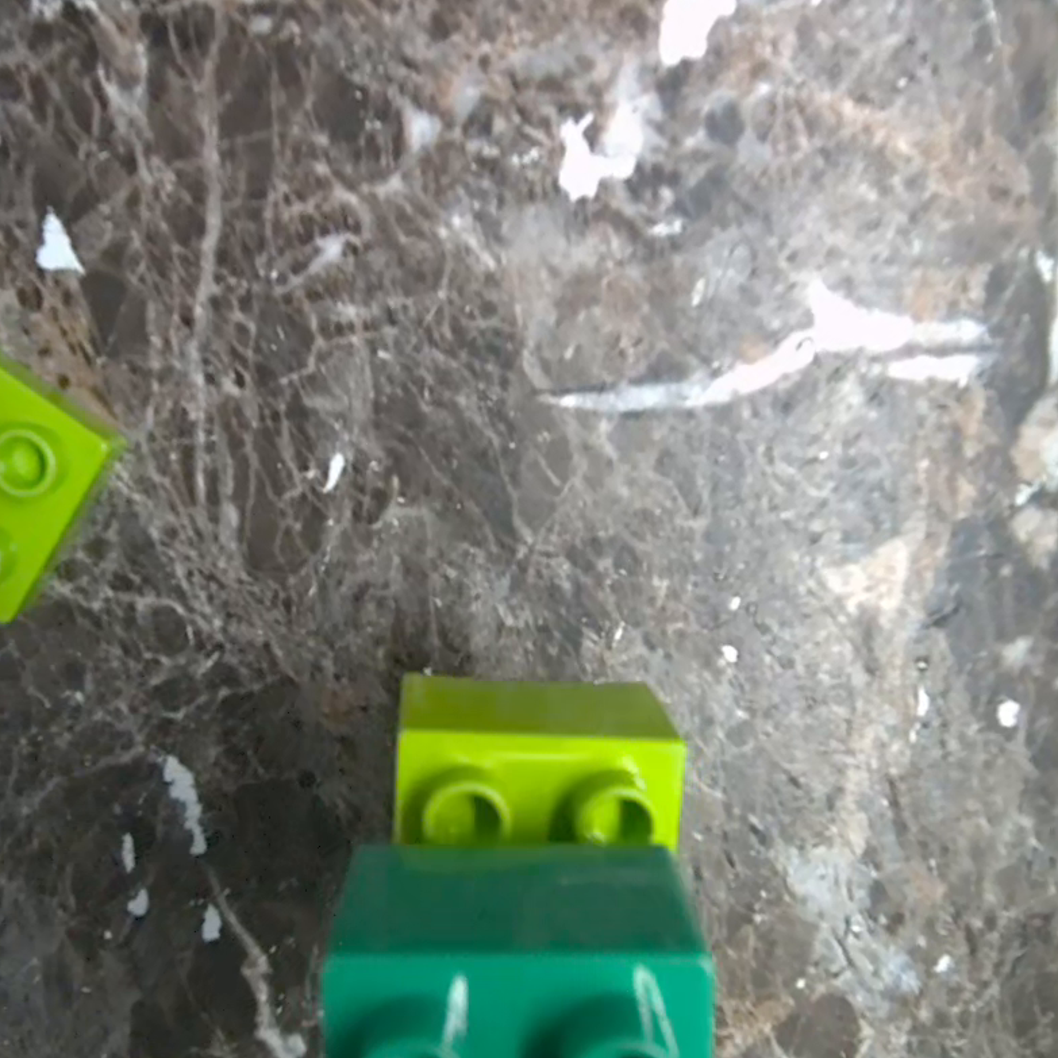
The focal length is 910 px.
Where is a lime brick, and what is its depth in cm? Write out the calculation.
Location: (531, 764)
Opposite edges: (398, 758), (682, 771)
Size in pixels = √((682 − 398)² + (771 − 758)²) = 284 px
Real size ≈ 3.1 cm
Distance from the camera = focal length × real size / size in pixels = 910 × 3.1 / 284 = 9.9 cm
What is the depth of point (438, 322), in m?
0.143
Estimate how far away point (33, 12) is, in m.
0.129
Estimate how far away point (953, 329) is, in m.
0.148
